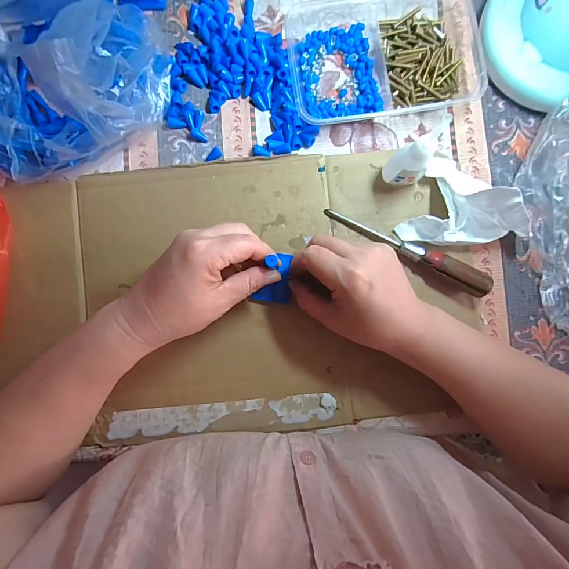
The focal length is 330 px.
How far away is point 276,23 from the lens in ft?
1.088

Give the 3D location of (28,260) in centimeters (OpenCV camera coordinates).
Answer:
(-23.7, -2.2, 30.0)

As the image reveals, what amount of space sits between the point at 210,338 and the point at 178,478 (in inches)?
4.39

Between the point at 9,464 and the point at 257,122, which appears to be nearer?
the point at 9,464

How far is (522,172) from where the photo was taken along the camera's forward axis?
0.310 meters

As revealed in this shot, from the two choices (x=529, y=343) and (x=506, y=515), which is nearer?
(x=506, y=515)

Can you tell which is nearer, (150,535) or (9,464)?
(150,535)

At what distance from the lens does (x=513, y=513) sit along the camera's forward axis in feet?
0.705

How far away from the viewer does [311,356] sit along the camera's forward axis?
30.5cm

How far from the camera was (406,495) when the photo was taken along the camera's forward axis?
0.217 m

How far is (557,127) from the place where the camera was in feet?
0.942

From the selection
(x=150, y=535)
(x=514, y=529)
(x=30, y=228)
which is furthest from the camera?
(x=30, y=228)

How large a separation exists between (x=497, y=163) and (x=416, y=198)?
86mm

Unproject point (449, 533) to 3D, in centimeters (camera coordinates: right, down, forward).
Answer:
(9.5, 14.3, 19.1)

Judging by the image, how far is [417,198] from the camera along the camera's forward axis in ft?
1.043

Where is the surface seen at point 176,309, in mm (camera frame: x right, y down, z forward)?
(-75, 17, 225)

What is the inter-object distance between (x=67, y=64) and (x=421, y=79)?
29.4 cm

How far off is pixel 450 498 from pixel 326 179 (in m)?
0.267

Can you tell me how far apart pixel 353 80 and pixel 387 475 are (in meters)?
0.343

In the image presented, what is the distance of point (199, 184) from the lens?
0.313m

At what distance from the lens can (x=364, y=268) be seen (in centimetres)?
24.2

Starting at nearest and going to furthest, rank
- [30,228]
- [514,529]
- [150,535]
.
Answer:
[150,535], [514,529], [30,228]

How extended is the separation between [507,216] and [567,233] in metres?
0.081
